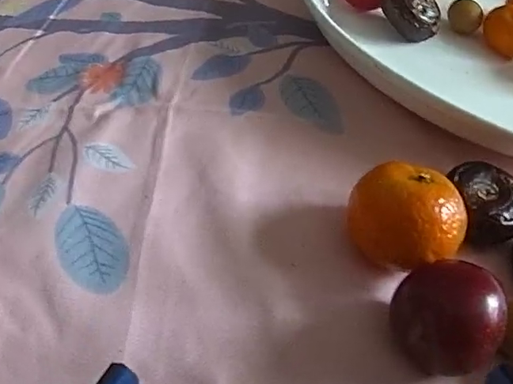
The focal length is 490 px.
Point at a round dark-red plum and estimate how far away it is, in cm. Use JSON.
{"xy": [449, 317], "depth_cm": 14.4}
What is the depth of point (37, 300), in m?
0.156
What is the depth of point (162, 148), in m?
0.206
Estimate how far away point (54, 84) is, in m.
0.224
